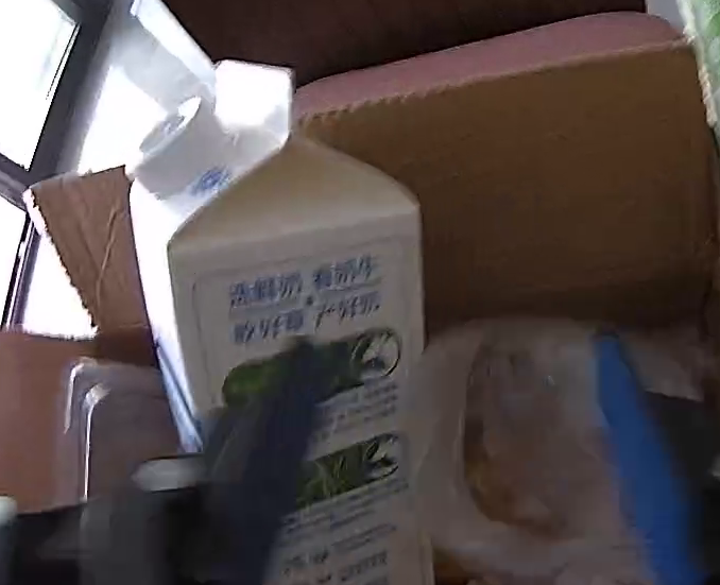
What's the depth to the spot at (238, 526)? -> About 3.1 in
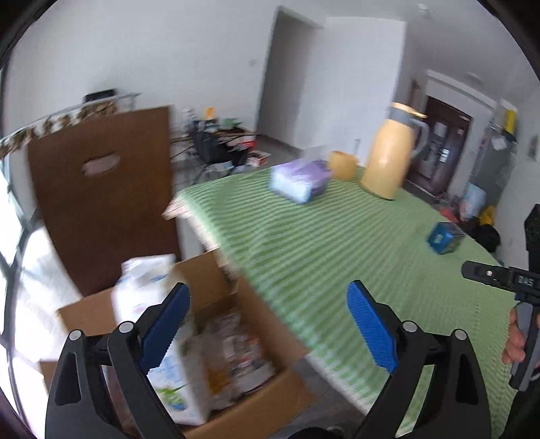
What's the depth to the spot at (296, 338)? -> About 8.3 in
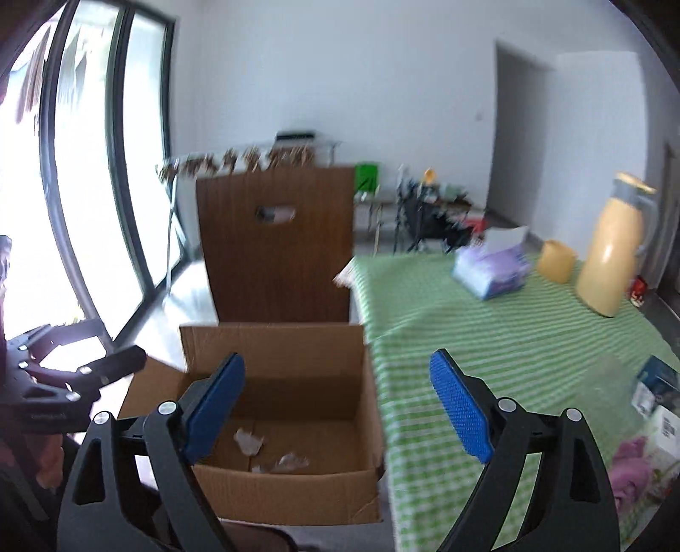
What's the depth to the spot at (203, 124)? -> About 72.5 in
